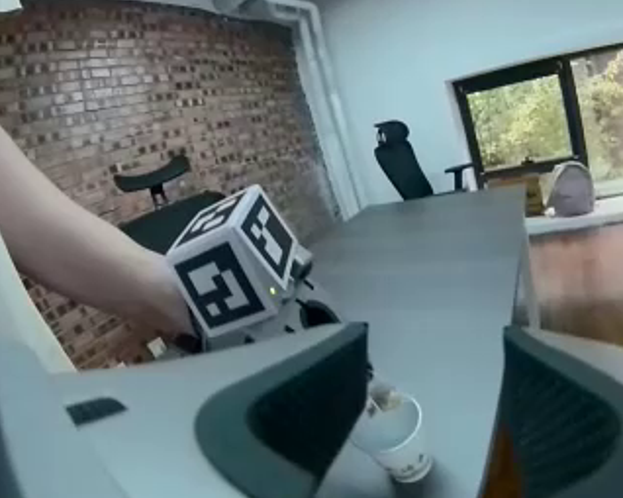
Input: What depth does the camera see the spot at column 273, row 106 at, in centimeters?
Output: Approximately 222.5 cm.
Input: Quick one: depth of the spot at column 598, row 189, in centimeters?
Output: Estimated at 141.0 cm.
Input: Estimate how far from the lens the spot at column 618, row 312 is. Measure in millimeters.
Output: Estimated at 849 mm.
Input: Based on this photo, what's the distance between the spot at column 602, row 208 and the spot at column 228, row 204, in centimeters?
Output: Roughly 228.4 cm.
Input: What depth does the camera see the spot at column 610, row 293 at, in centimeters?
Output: 95.3 cm from the camera.
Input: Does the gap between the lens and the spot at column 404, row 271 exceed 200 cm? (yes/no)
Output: no
